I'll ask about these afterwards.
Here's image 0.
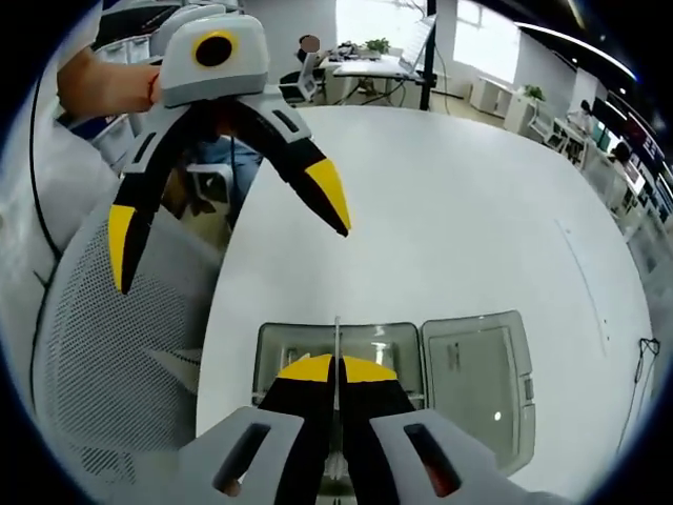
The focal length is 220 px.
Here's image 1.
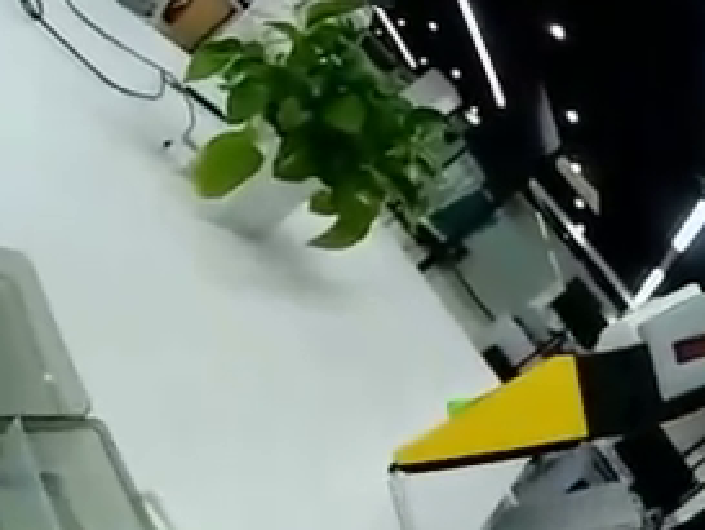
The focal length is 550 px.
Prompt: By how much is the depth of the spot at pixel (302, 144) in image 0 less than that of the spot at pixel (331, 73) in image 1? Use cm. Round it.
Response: 51 centimeters

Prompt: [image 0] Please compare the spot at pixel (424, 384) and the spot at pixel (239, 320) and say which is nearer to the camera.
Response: the spot at pixel (424, 384)

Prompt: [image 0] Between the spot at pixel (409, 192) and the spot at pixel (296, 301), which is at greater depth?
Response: the spot at pixel (409, 192)

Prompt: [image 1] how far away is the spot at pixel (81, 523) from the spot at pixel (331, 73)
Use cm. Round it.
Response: 56 centimeters

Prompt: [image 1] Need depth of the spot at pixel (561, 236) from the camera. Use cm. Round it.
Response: 552 centimeters

